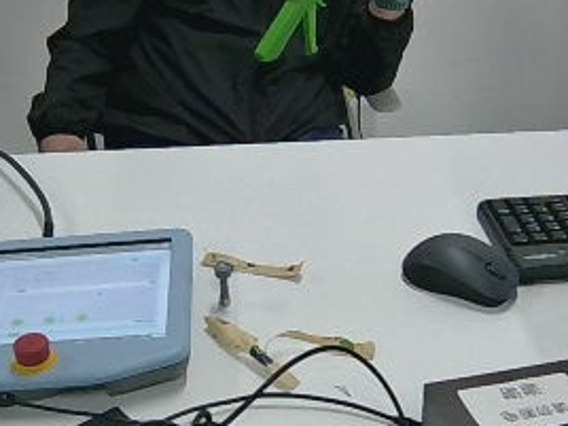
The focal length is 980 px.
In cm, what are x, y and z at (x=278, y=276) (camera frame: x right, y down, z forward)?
(-0.5, 6.1, 93.4)

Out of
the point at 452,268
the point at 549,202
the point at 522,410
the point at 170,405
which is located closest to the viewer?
the point at 522,410

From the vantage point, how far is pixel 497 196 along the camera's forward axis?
1.064 m

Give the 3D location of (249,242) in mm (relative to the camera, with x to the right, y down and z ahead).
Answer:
(-36, 30, 993)

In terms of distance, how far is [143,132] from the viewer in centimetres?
162.7

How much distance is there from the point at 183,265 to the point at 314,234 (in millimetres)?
166

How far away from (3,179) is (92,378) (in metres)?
0.455

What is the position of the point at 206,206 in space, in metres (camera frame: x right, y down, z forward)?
(-0.084, -0.007, 1.064)

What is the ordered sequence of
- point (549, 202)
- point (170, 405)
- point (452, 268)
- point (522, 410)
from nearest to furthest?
1. point (522, 410)
2. point (170, 405)
3. point (452, 268)
4. point (549, 202)

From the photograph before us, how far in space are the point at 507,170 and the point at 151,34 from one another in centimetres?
76.5

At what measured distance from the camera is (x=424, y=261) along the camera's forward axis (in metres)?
0.906

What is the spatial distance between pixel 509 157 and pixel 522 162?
0.058ft

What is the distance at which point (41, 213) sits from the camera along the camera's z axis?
1.064 m

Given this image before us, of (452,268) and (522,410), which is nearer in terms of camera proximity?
(522,410)

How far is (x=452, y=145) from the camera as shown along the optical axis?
1.180m

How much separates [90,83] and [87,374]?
944mm

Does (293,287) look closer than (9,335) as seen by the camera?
No

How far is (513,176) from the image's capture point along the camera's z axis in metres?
1.103

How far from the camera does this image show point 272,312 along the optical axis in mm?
880

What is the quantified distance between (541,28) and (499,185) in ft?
4.839

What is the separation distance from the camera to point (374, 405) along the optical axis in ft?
2.521

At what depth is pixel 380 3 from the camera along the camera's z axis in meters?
1.633

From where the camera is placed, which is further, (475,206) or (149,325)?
(475,206)
